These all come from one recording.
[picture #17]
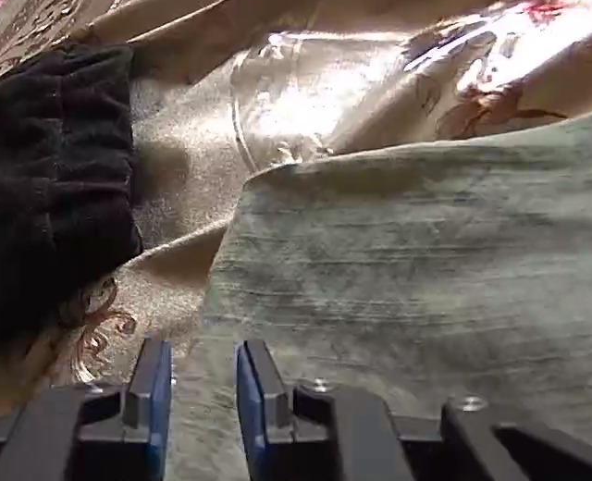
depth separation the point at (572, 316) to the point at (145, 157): 16.5 cm
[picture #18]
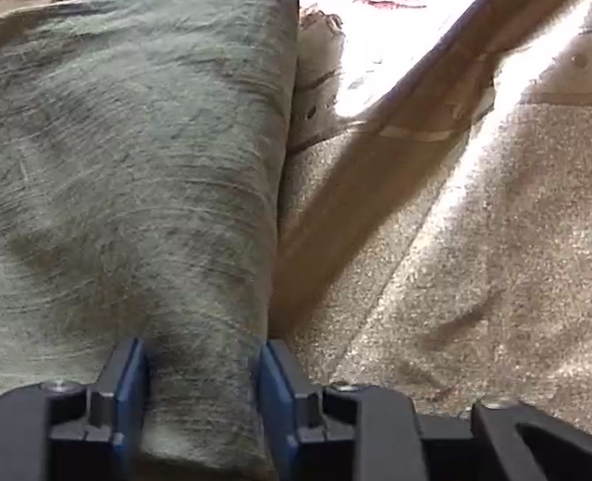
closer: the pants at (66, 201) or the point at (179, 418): the point at (179, 418)
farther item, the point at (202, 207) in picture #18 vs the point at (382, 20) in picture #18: the point at (382, 20) in picture #18
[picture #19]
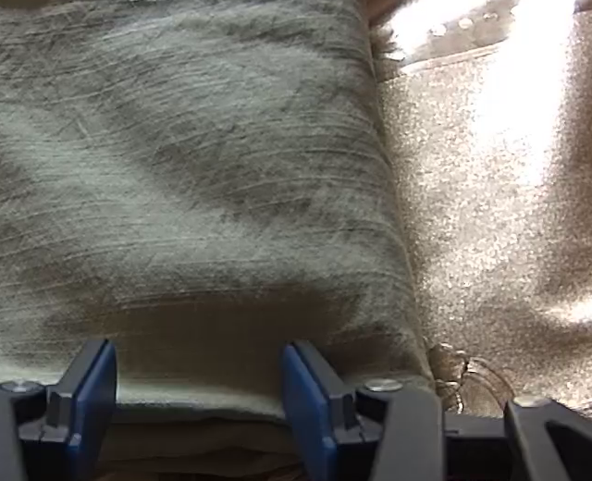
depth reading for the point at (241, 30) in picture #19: 23.2 cm
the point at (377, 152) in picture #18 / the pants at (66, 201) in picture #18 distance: 9.8 cm
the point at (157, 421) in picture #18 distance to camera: 14.1 cm
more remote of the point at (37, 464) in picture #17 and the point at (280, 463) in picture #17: the point at (280, 463) in picture #17
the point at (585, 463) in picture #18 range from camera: 7.4 cm
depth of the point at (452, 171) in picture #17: 21.1 cm
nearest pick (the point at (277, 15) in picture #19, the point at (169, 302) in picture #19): the point at (169, 302) in picture #19
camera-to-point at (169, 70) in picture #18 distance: 22.5 cm
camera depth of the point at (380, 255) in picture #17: 20.7 cm
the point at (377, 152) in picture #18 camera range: 21.1 cm
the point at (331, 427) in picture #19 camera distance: 9.2 cm
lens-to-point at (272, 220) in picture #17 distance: 22.3 cm
